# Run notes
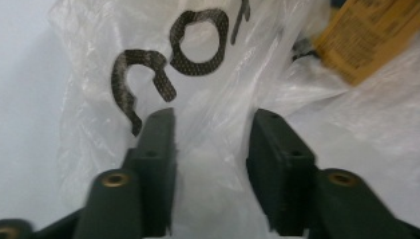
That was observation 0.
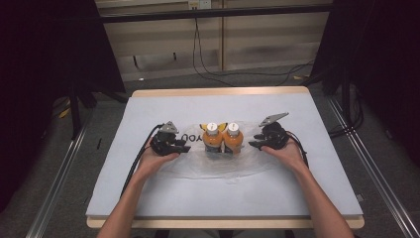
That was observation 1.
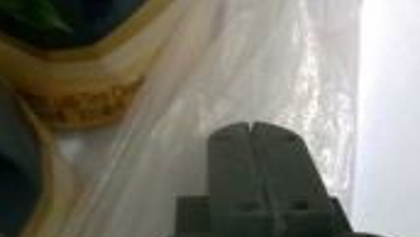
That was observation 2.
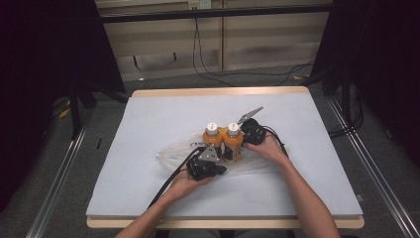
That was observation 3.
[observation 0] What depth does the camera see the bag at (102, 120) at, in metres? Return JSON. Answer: {"answer_m": 0.105}
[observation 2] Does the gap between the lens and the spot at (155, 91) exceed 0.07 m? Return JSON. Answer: {"answer": true}
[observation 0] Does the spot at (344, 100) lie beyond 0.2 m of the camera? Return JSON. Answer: {"answer": false}
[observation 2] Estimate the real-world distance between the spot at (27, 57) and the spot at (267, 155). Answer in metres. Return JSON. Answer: {"answer_m": 0.049}
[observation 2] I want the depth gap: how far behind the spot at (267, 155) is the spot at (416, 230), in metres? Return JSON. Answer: {"answer_m": 0.023}
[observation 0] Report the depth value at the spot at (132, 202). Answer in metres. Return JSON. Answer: {"answer_m": 0.061}
